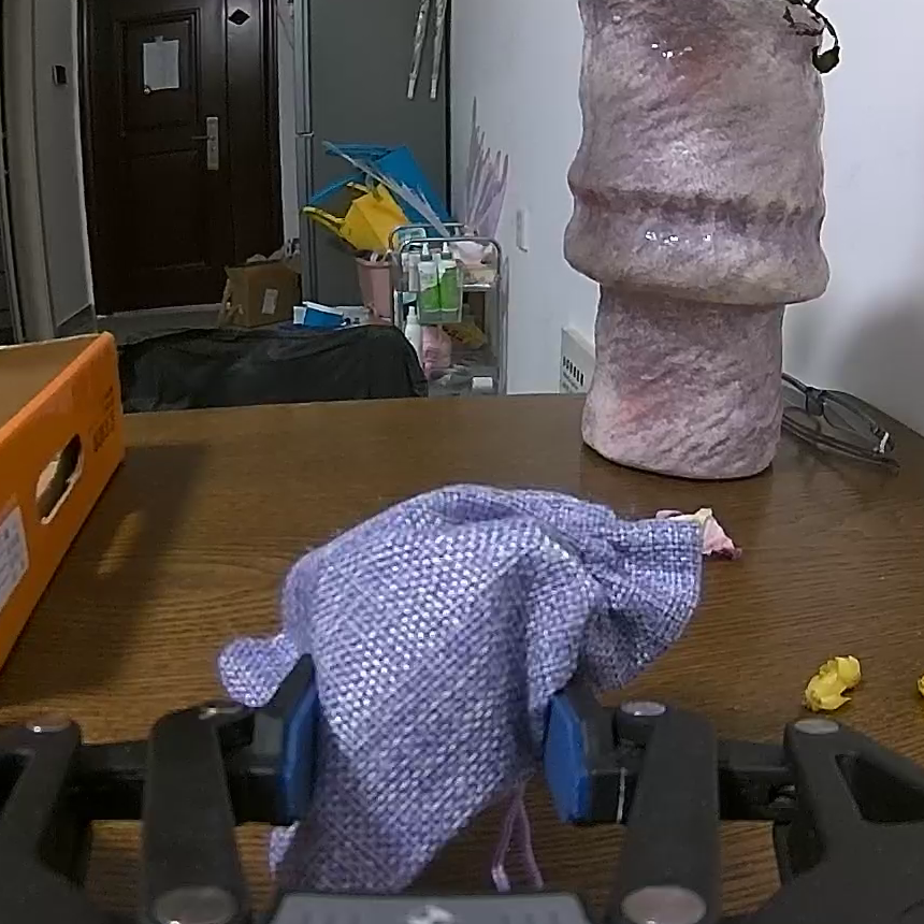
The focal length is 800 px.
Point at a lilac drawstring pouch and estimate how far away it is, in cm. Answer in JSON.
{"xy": [445, 619], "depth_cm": 11.9}
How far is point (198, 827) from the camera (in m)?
0.068
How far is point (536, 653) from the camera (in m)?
0.121
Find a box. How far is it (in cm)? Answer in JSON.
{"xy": [22, 420], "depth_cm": 26.6}
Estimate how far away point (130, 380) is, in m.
1.114
